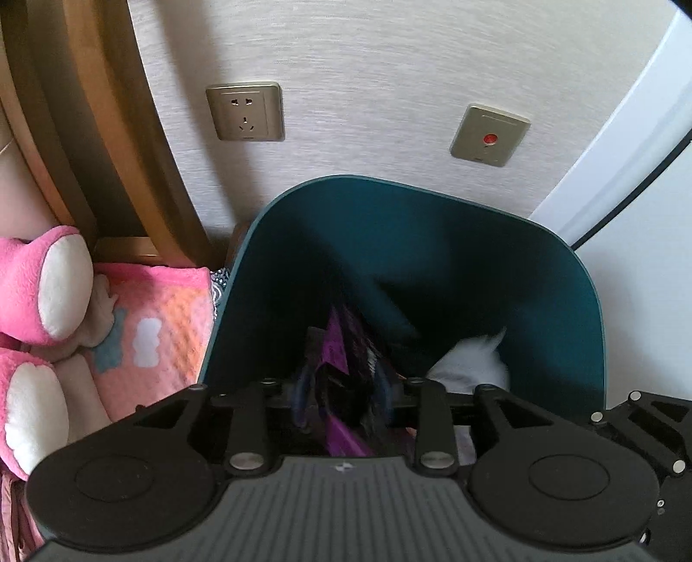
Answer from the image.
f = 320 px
> Compare the depth of pixel 488,120 and pixel 392,221; which is closer to the camera?
Pixel 392,221.
> Compare the depth of pixel 213,81 and pixel 605,277; which is closer to the camera?
Pixel 213,81.
> Compare the depth of pixel 210,518 and pixel 155,332; which is closer to the camera?
Pixel 210,518.
> How far back from the lens is pixel 130,80?
Approximately 172 millimeters.
> Could you tell me how far apart pixel 210,518 and pixel 155,332 really are?
Approximately 415 millimeters.
> How far does pixel 605,277 sit from pixel 213,81?
Approximately 547 millimeters.
